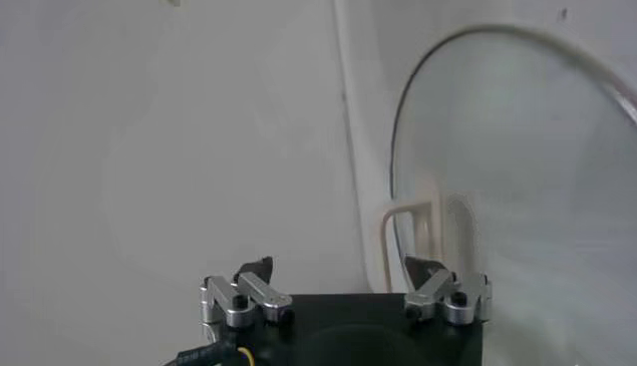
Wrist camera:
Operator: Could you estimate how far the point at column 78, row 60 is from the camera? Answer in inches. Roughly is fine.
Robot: 19 in.
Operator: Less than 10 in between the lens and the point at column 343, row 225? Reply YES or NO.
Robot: NO.
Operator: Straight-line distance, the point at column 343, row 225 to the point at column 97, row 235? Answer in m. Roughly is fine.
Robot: 0.40 m.
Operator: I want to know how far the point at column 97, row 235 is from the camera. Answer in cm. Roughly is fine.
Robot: 53 cm.
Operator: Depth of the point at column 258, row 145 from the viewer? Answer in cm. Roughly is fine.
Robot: 54 cm.
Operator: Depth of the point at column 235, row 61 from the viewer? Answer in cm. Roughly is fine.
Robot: 51 cm.
